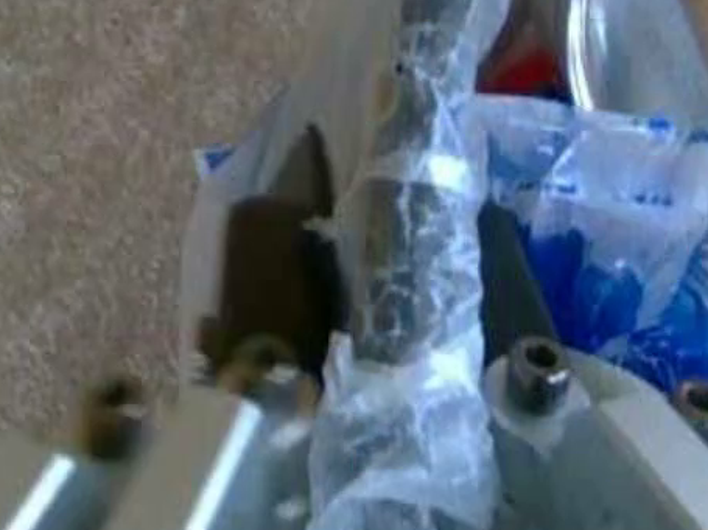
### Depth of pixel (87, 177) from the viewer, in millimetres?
Roughly 306 mm.

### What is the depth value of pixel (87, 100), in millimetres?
I'd say 309 mm.

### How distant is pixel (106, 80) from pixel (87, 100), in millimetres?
Close to 10 mm.

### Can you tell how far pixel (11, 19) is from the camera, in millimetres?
Maybe 301 mm.

